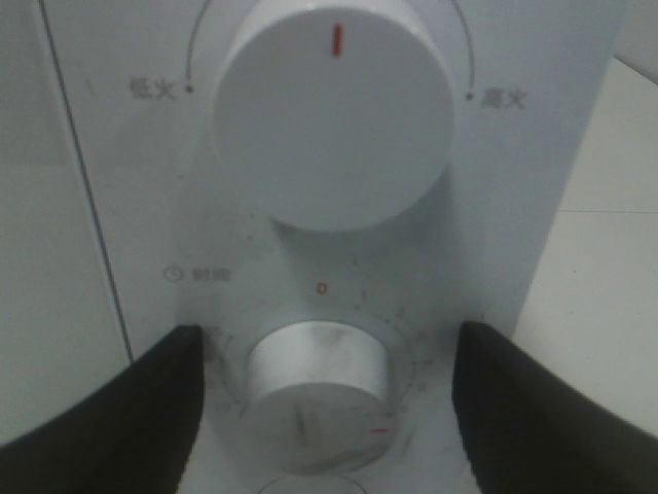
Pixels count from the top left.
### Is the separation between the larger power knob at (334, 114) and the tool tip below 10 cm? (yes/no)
yes

